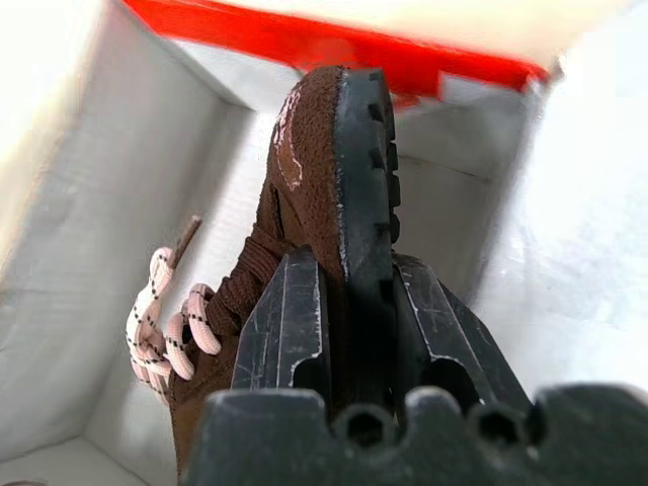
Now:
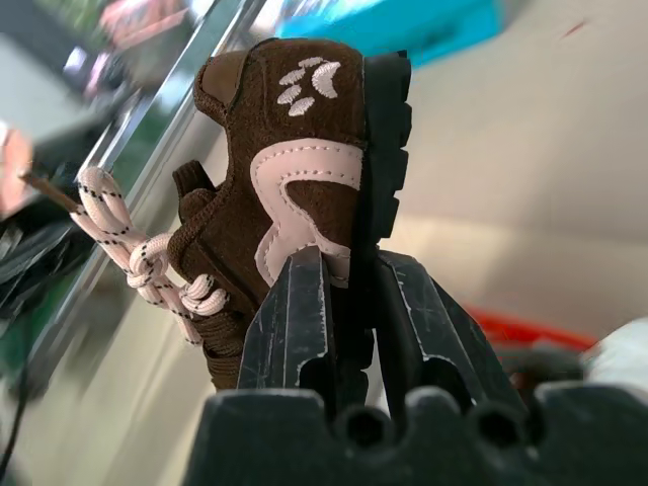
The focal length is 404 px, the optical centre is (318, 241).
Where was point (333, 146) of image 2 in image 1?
moved
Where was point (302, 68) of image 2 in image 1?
moved
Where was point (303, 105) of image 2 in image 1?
moved
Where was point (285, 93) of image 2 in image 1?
moved
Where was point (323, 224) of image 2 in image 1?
moved
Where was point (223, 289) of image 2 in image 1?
moved
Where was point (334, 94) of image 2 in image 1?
moved
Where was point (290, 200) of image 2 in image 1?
moved
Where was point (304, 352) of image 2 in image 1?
on the gripper
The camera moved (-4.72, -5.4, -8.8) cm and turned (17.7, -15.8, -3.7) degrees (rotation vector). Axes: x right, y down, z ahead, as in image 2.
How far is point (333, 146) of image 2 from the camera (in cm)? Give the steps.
Same point in image 1: it moved, so can't triangulate
Depth ≈ 8.9 cm
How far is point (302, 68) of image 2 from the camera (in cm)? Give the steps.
Same point in image 1: it moved, so can't triangulate
Depth ≈ 9.3 cm
